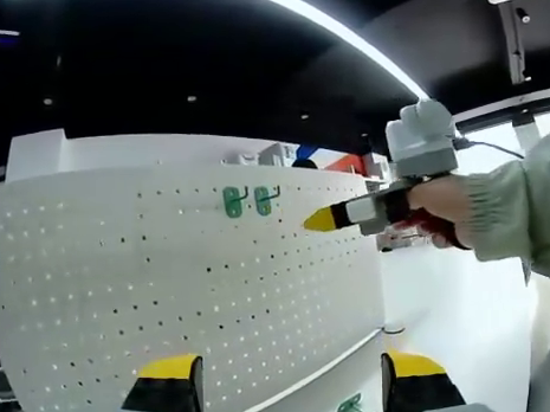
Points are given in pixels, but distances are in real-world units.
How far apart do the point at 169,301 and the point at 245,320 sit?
109 millimetres

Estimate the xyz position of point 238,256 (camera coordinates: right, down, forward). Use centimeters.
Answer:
(-5.0, 6.7, 33.2)

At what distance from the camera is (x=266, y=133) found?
11.760 feet

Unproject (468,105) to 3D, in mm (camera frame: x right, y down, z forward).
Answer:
(3603, -2085, 3443)

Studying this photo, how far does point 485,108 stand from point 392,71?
126.68 inches

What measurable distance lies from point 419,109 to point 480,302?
57.0 cm

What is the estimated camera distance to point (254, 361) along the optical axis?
30.5 centimetres

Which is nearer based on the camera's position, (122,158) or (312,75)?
(122,158)

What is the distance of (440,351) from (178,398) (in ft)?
1.511

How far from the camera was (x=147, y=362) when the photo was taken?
224 mm

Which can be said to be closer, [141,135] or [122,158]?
[122,158]

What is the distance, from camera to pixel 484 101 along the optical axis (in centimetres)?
320.2

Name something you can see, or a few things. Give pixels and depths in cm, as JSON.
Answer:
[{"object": "white perforated mounting plate", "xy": [180, 293], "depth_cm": 27.4}]

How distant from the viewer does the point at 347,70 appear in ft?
8.665

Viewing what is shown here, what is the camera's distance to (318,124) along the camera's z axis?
373.1cm

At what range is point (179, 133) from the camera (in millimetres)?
2936

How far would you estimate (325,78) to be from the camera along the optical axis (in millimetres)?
2759

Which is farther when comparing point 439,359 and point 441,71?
point 441,71
